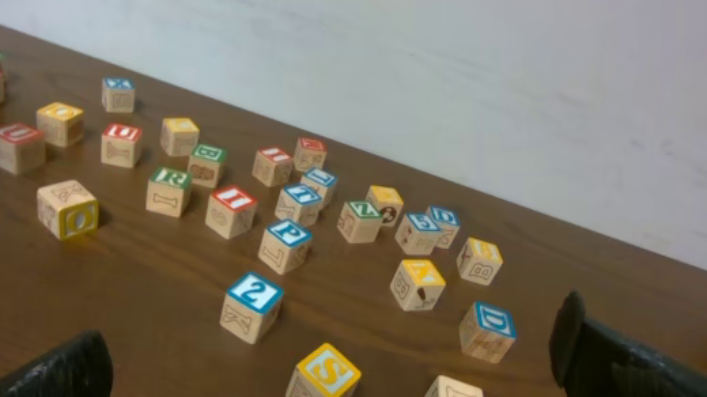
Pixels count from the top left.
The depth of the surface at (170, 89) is 59.8 centimeters.
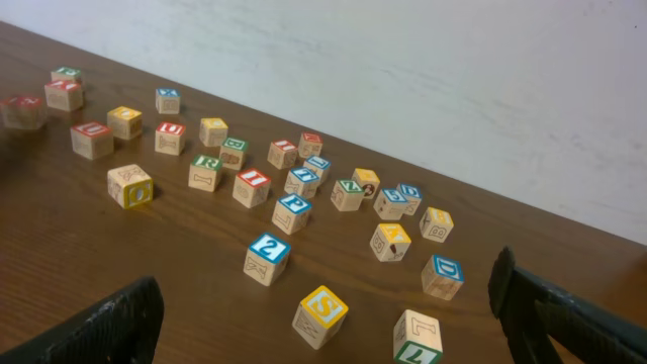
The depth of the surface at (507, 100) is 53.4 centimeters.
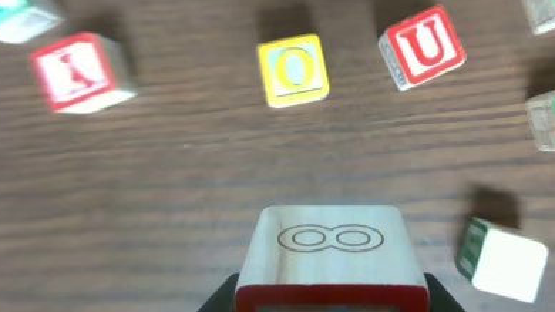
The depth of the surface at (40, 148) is 26.0 centimeters.
